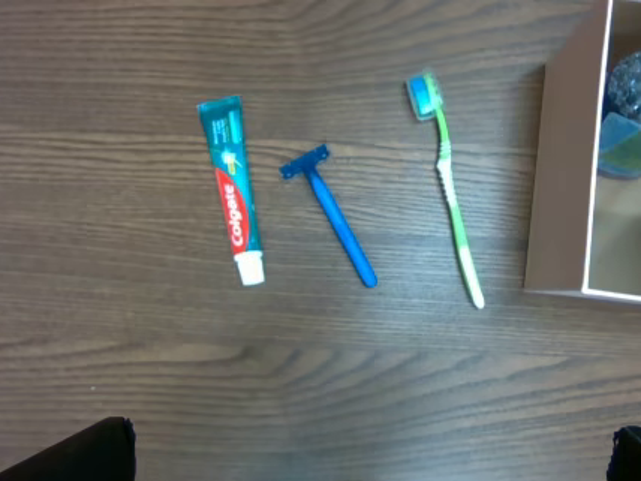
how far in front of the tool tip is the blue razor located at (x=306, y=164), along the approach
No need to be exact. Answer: approximately 295 millimetres
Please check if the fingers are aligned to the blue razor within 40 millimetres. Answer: no
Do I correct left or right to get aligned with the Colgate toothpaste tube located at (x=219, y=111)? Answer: left
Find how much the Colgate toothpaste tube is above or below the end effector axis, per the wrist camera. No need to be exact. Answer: up by 18 millimetres
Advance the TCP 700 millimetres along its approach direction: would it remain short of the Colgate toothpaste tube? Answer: no
